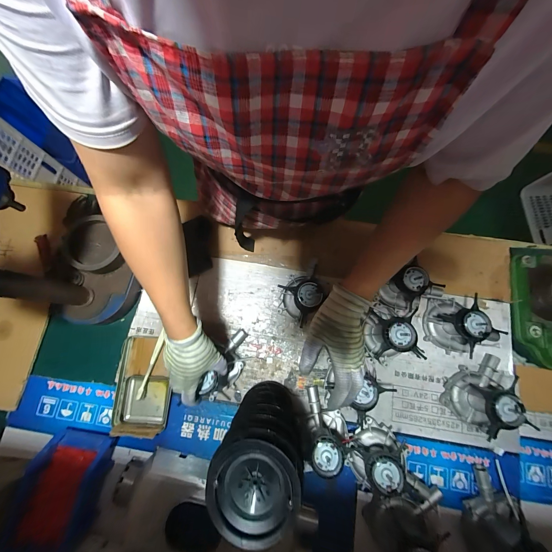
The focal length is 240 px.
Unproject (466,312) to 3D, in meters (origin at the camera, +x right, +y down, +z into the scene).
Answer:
(0.380, 0.072, 0.477)

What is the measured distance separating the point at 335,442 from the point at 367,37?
52.4 centimetres

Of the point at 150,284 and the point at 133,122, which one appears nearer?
the point at 133,122

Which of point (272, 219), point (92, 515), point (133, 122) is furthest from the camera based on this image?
point (92, 515)

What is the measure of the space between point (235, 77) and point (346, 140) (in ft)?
0.292

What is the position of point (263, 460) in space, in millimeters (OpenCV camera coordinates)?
(-14, 206, 266)

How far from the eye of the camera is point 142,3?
125 mm

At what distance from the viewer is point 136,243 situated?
0.301 meters

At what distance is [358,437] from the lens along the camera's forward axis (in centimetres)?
50.3

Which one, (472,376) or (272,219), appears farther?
(472,376)

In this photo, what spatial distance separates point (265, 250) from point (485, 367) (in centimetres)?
56.2

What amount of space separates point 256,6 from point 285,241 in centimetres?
48.1

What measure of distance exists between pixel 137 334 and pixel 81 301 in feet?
0.432

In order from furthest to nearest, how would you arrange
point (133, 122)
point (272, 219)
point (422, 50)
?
point (272, 219) → point (133, 122) → point (422, 50)

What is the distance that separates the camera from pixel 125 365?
54.1cm

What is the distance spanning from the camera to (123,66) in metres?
0.154

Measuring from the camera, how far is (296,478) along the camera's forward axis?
252 millimetres

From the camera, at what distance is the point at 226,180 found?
0.379 meters

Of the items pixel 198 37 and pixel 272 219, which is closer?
pixel 198 37

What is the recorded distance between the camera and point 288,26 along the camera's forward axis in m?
0.131

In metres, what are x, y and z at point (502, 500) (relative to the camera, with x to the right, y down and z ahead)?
(0.441, 0.439, 0.466)

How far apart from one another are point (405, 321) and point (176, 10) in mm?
523

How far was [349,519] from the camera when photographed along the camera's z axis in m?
0.480
